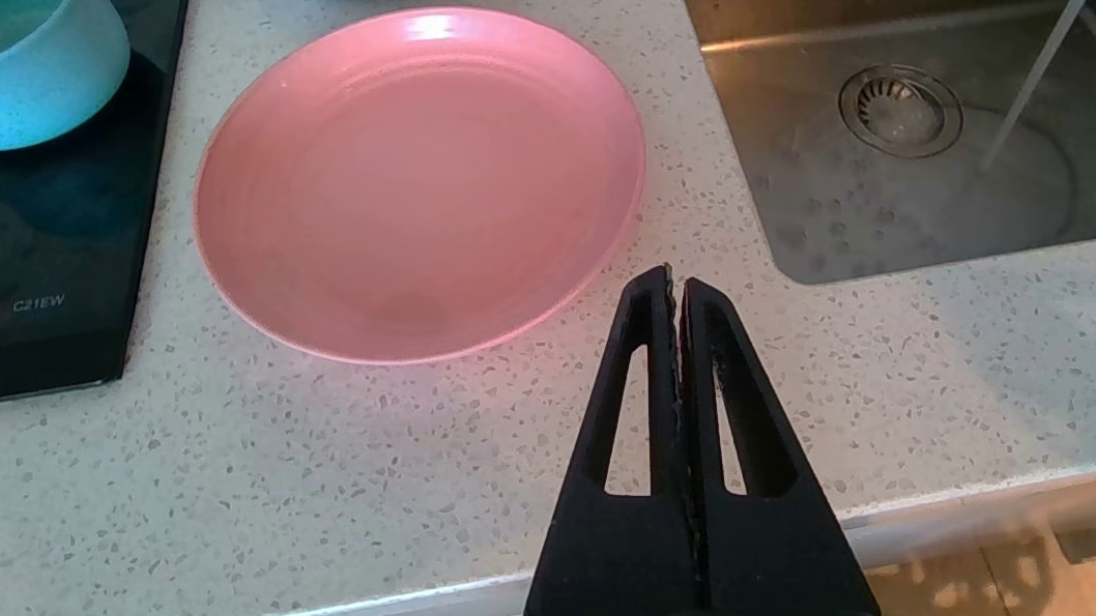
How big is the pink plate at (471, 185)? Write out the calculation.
True span ≈ 20.7 cm
Edges: (196, 185), (642, 185)
Span in the image = 642 − 196 = 446 px
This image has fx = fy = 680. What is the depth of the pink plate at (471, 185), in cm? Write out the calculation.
Depth = focal length × true span ÷ span in the image = 680 × 20.7 ÷ 446 = 31.6 cm
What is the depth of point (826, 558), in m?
0.079
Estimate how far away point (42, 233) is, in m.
0.326
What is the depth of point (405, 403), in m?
0.288
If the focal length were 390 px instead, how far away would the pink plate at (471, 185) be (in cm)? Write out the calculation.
Depth = focal length × true span ÷ span in the image = 390 × 20.7 ÷ 446 = 18.1 cm
